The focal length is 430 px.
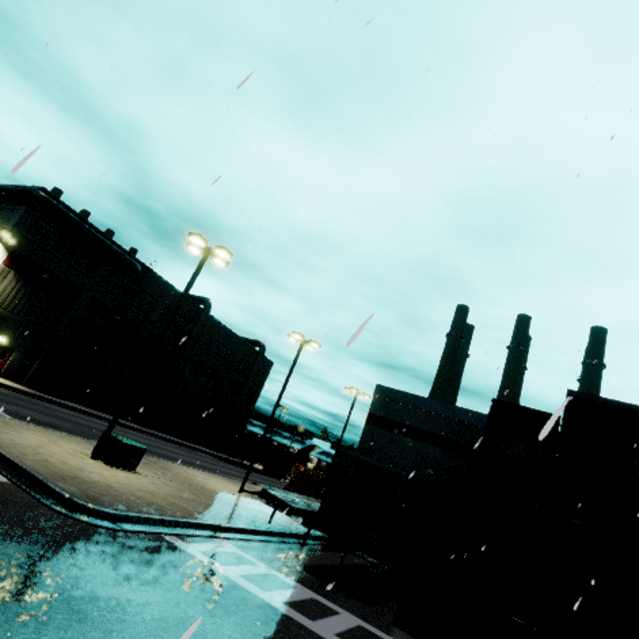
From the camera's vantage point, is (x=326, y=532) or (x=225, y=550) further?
(x=326, y=532)

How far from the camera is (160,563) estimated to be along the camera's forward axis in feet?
33.0

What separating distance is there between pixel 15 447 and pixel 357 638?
11.5 meters

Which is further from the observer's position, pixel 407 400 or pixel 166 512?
pixel 407 400

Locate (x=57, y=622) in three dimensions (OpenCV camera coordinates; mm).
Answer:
(-3504, 4039, 6226)

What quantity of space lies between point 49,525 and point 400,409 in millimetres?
29270

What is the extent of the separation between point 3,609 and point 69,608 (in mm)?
943

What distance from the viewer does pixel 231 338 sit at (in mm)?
60076

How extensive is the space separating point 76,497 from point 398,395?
28.0 m

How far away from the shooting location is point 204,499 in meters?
18.9

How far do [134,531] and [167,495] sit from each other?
5250 millimetres

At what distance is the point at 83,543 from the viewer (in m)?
9.38

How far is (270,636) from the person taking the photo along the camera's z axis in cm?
860

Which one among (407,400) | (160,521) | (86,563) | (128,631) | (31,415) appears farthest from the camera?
(407,400)

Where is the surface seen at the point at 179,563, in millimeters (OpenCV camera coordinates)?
(-3221, 5626, 10578)

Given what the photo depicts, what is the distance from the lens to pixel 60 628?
610cm

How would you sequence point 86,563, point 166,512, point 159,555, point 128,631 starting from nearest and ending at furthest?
point 128,631 < point 86,563 < point 159,555 < point 166,512

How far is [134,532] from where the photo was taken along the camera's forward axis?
1146 centimetres

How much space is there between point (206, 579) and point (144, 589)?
2174mm

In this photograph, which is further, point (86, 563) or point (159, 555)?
point (159, 555)

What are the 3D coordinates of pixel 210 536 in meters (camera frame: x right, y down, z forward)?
(-3.35, 6.71, 14.11)

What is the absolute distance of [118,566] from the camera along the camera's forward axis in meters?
8.95

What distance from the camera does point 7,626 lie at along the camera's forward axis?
224 inches
